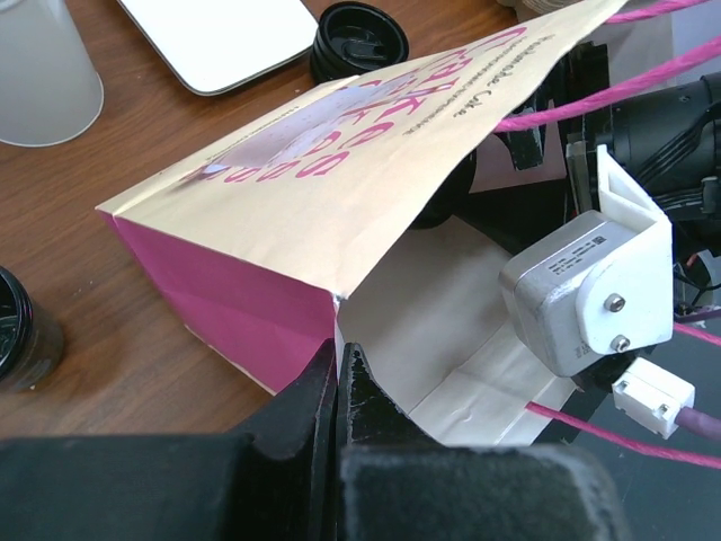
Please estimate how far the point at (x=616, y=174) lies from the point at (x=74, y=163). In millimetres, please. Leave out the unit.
408
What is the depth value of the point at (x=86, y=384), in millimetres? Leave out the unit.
330
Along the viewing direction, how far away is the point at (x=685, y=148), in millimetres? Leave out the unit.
161
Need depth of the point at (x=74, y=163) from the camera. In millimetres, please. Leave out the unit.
373
